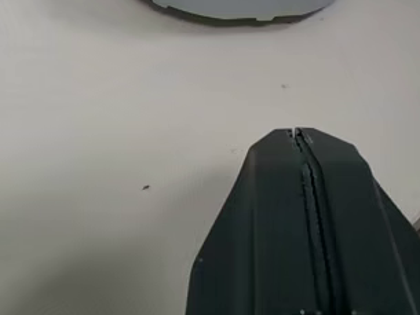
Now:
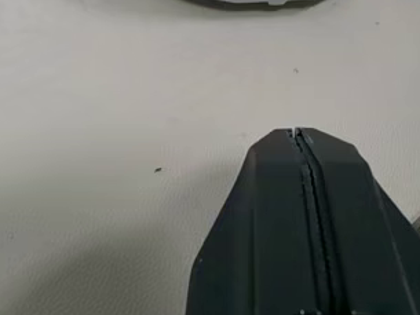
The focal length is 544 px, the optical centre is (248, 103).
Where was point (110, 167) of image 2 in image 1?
[99, 184]
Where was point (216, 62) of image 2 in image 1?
[205, 78]
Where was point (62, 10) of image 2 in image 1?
[52, 27]
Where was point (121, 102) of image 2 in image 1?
[110, 119]
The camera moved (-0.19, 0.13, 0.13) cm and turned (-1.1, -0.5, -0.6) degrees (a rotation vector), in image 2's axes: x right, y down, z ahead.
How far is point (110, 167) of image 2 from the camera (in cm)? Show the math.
In image 1: (99, 184)
Lens distortion: small
With the camera's turn undone = (99, 184) rotated by (1.1, 0.5, 0.6) degrees = (104, 172)
Parallax in x = 104 - 110 = -6 px, too small to triangulate
Depth: about 12.9 cm
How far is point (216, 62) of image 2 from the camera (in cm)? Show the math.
In image 1: (205, 78)
Lens distortion: small
With the camera's turn undone = (205, 78) rotated by (1.1, 0.5, 0.6) degrees = (210, 67)
Parallax in x = 210 - 216 = -6 px, too small to triangulate
Depth: about 16.1 cm
